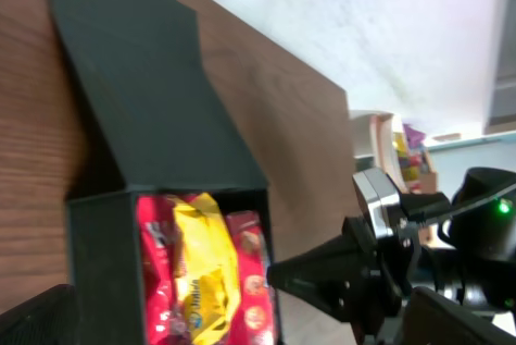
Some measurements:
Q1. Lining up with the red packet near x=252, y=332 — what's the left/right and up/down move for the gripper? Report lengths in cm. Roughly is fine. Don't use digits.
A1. Right: one centimetre and down: twenty centimetres.

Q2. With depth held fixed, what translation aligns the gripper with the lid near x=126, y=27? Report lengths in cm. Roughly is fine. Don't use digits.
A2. Left: twelve centimetres and up: five centimetres.

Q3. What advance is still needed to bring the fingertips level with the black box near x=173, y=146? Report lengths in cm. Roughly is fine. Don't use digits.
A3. Twenty-two centimetres.

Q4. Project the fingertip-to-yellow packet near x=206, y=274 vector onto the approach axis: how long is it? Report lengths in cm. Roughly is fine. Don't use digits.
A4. Fourteen centimetres.

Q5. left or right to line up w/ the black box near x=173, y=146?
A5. Left.

